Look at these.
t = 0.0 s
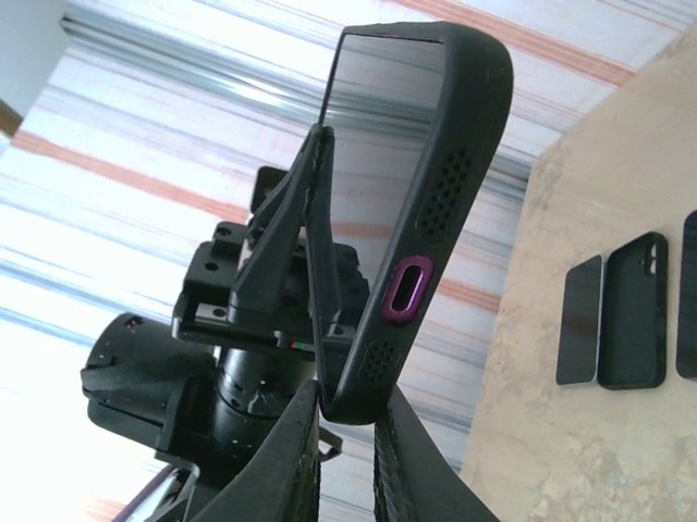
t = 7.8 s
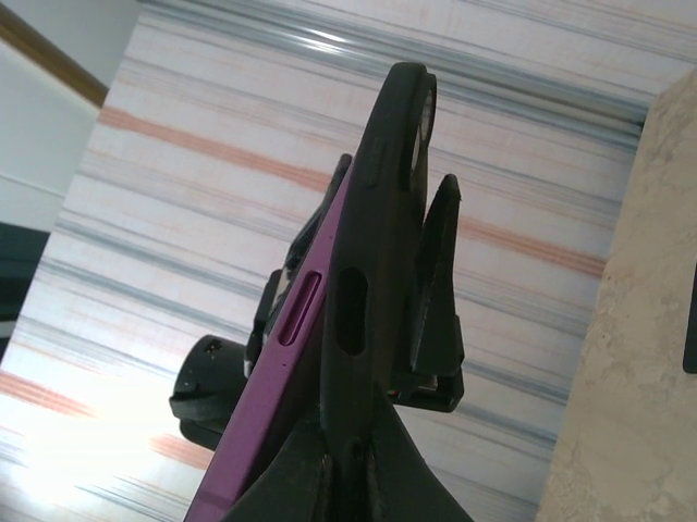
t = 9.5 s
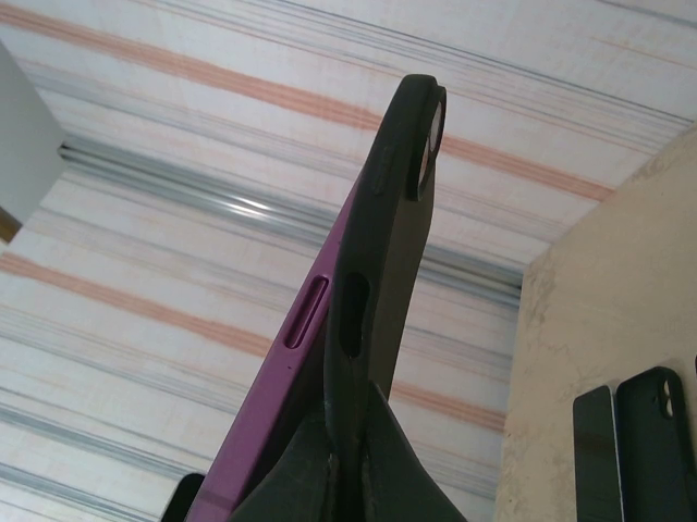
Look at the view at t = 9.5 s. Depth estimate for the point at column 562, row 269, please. approximately 25.2 in
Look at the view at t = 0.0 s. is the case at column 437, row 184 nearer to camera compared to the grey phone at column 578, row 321 yes
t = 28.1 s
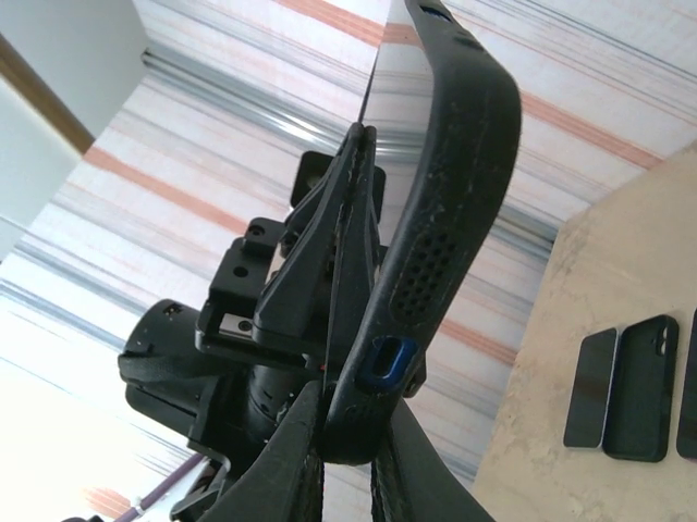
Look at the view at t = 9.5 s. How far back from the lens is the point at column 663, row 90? approximately 17.0 in
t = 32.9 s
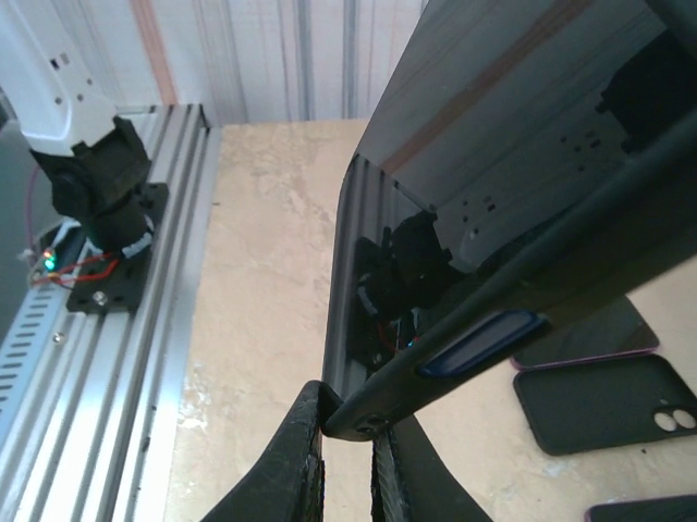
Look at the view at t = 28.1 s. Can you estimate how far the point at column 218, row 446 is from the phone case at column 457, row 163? approximately 9.5 in
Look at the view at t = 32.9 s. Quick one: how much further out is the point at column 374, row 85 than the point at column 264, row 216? approximately 7.4 in
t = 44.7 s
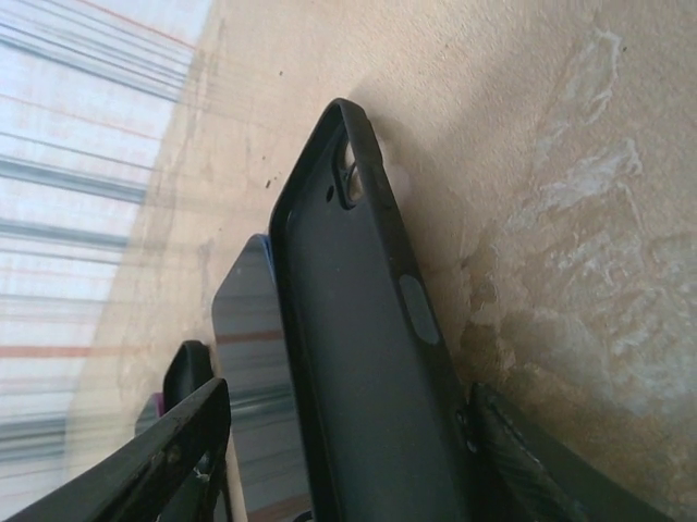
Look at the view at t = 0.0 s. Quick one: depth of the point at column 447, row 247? approximately 2.7 in
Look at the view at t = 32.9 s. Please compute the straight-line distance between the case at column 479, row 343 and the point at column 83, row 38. approximately 30.2 in
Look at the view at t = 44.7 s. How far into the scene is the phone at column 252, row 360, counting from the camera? approximately 7.9 in
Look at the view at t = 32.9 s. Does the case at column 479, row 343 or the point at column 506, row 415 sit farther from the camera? the point at column 506, row 415
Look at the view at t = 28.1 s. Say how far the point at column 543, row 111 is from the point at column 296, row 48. approximately 16.4 in
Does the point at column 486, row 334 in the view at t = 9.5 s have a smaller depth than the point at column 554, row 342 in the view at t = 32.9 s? no
